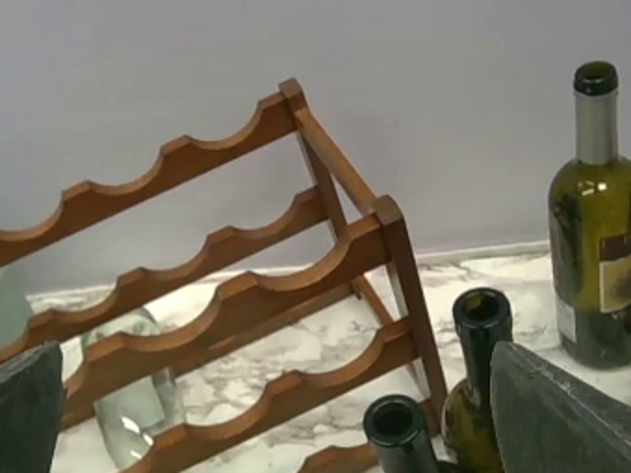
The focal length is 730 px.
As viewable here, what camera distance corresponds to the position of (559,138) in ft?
2.350

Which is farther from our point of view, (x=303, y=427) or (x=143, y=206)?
(x=143, y=206)

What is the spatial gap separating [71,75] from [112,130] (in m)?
0.072

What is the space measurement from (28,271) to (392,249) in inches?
24.64

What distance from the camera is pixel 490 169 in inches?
29.60

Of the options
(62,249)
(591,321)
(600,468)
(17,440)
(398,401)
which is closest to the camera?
(600,468)

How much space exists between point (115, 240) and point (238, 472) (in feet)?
1.134

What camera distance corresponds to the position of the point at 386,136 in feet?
2.436

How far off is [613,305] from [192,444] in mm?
360

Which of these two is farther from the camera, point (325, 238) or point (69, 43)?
point (325, 238)

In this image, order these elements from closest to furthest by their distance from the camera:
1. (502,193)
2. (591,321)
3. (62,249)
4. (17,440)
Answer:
1. (17,440)
2. (591,321)
3. (502,193)
4. (62,249)

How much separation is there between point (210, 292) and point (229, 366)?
121 millimetres

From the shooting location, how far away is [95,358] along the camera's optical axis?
1.551 feet

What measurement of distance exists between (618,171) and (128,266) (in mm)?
600

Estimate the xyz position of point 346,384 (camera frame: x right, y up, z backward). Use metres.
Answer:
(0.024, -0.117, -0.567)

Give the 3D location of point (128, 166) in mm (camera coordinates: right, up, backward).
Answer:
(-208, 78, -810)

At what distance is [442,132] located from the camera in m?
0.731

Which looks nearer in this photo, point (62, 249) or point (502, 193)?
point (502, 193)

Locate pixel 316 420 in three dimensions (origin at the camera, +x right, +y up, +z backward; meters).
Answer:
(0.001, -0.180, -0.705)

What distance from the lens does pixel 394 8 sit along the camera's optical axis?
65.2 centimetres

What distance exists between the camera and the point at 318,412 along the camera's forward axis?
0.711 metres

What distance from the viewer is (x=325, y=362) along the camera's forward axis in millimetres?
754

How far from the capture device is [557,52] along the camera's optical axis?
659mm
